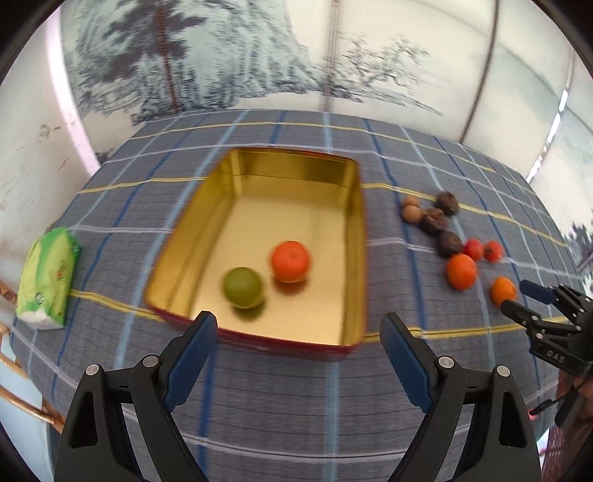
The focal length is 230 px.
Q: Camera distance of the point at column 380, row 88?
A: 52.8 cm.
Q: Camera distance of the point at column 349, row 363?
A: 17.7 cm.
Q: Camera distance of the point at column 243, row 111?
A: 50.7 cm.
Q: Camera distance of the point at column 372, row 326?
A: 19.5 cm.
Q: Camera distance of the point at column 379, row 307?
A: 20.5 cm.
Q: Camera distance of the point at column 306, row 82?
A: 54.3 cm.
